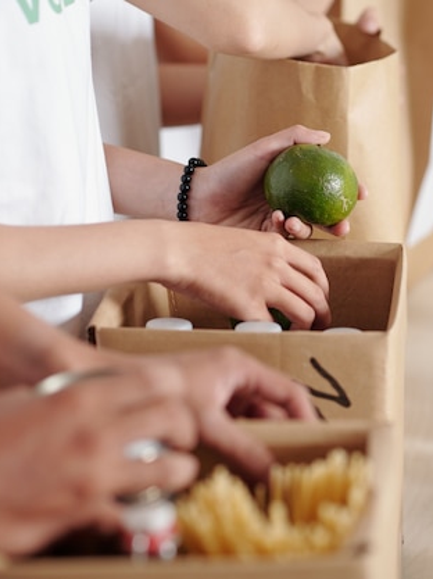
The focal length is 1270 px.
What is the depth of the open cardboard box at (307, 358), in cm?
87.9
